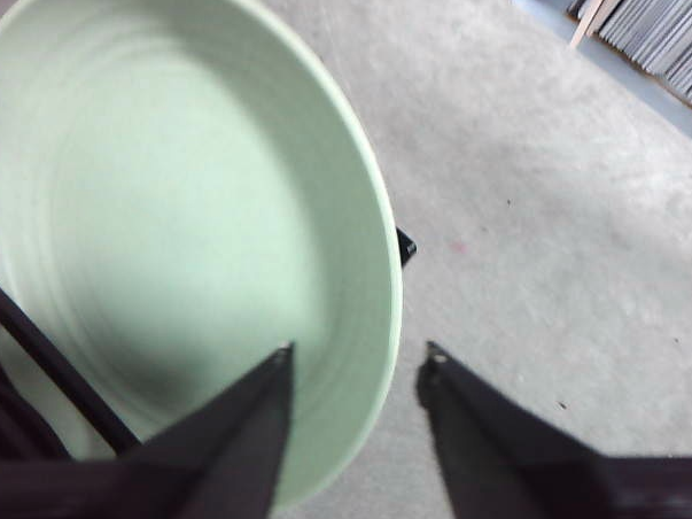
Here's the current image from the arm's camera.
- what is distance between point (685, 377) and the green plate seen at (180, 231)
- roughly 40.6 cm
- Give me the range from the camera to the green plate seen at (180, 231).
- roughly 21.2 cm
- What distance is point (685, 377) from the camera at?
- roughly 41.1 cm
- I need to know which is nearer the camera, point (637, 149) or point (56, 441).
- point (56, 441)
